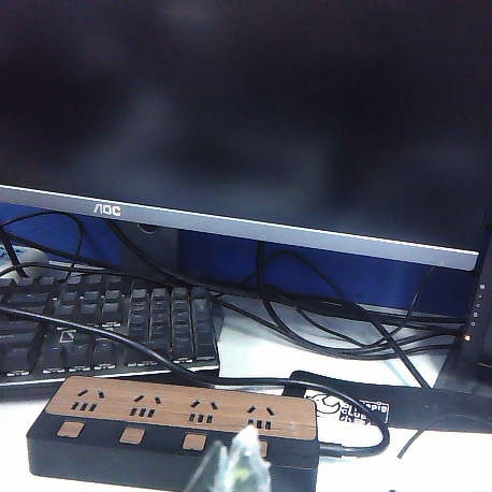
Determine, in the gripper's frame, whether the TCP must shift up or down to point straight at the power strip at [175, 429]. Move the gripper down.
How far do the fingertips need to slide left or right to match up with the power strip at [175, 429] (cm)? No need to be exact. Approximately 6 cm to the left.
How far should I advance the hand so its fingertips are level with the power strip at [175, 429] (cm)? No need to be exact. Estimated 17 cm.
